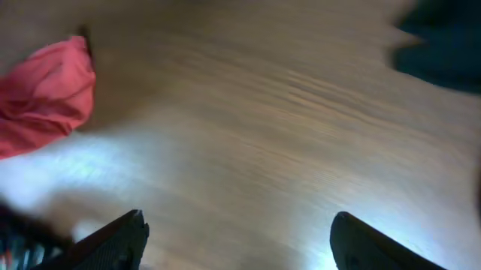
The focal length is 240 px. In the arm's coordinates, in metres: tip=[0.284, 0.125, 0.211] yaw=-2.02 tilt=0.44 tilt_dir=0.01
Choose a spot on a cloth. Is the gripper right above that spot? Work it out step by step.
Cloth: pixel (441, 60)
Going straight down, the gripper lands at: (274, 155)
Offset right in the picture ≈ 0.178 m
Offset up in the picture ≈ 0.109 m
Picture right, in the arm's axes = (cos(yaw), sin(yaw)) = (cos(-2.02), sin(-2.02)) = (-0.434, -0.901)
Picture up, in the arm's axes = (-sin(yaw), cos(yaw)) = (0.901, -0.434)
Move = offset right × picture right + offset up × picture up = 0.178 × (-0.434, -0.901) + 0.109 × (0.901, -0.434) = (0.021, -0.208) m
Goal = tip + move = (0.284, 0.125) + (0.021, -0.208) = (0.305, -0.083) m
Length of the move = √(0.021² + (-0.208)²) = 0.209 m
Lined up (within 0.02 m)? 0.209 ≥ 0.02, so no
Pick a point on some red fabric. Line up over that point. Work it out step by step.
Red fabric: pixel (47, 85)
Going straight down, the gripper lands at: (274, 155)
Offset right in the picture ≈ -0.338 m
Offset up in the picture ≈ 0.098 m
Picture right, in the arm's axes = (cos(yaw), sin(yaw)) = (cos(-2.02), sin(-2.02)) = (-0.434, -0.901)
Picture up, in the arm's axes = (-sin(yaw), cos(yaw)) = (0.901, -0.434)
Move = offset right × picture right + offset up × picture up = -0.338 × (-0.434, -0.901) + 0.098 × (0.901, -0.434) = (0.235, 0.262) m
Goal = tip + move = (0.284, 0.125) + (0.235, 0.262) = (0.519, 0.387) m
Length of the move = √(0.235² + 0.262²) = 0.352 m
Lined up already (within 0.02 m)? 0.352 ≥ 0.02, so no
